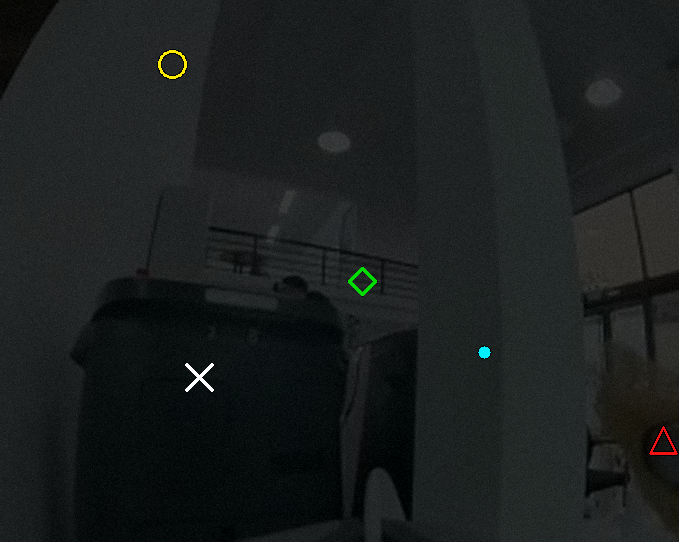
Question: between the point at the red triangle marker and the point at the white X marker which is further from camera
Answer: point at the white X marker

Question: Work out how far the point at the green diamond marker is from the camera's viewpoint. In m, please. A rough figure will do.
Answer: 6.20

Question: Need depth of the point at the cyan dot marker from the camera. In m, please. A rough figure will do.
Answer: 0.50

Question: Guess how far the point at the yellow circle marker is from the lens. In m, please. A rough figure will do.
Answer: 1.52

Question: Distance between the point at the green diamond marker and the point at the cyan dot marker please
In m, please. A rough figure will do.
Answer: 5.70

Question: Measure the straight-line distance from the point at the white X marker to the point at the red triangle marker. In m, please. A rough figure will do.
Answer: 0.65

